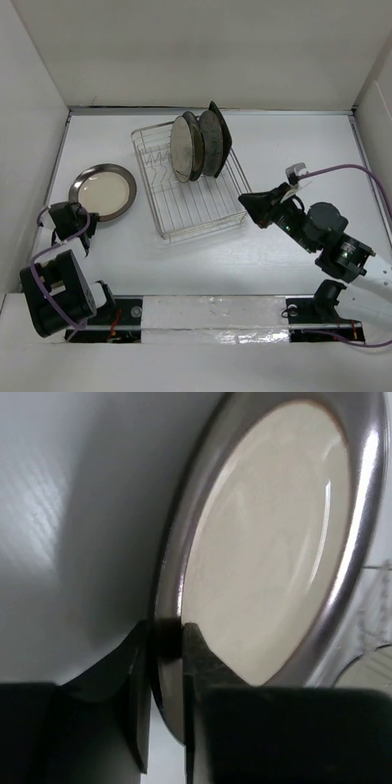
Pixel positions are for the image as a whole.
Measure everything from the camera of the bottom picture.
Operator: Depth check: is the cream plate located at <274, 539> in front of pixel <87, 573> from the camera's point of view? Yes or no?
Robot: no
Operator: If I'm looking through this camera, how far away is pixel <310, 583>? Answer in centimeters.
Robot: 24.6 cm
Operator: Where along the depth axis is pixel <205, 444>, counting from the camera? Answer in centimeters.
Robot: 12.9 cm
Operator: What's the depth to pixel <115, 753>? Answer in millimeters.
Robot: 63 mm
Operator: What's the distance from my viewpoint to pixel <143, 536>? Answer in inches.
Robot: 5.3 in
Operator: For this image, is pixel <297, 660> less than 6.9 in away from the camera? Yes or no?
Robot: no
